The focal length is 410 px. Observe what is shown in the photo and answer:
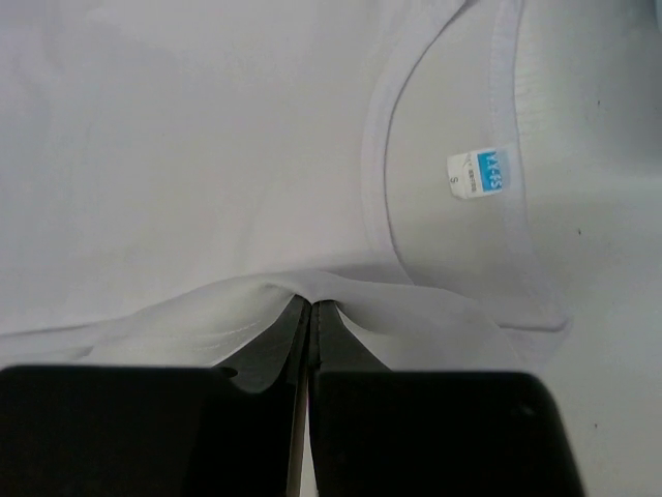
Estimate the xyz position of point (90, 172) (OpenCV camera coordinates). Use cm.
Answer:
(-16.3, -5.6, 27.2)

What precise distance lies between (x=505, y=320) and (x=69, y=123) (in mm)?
304

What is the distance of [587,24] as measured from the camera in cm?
19.4

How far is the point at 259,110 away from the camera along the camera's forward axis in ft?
0.781

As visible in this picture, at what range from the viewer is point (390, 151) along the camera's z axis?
22.6 centimetres

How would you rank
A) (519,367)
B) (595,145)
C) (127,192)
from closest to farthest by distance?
1. (595,145)
2. (519,367)
3. (127,192)

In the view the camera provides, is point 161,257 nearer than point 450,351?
No

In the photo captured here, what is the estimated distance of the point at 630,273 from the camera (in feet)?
0.693

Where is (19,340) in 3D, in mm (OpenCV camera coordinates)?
(-247, 67, 316)

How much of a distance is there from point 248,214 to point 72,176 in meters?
0.131

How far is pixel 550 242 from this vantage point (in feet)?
0.712

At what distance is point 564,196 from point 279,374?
0.649 feet

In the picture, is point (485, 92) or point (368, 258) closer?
point (485, 92)

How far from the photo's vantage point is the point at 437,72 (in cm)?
21.3

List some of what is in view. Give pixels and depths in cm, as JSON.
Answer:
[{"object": "collar", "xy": [372, 155], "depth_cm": 22.9}]

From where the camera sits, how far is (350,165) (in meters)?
0.233

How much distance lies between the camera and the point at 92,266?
0.940ft

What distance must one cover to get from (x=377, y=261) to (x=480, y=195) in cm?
6.8
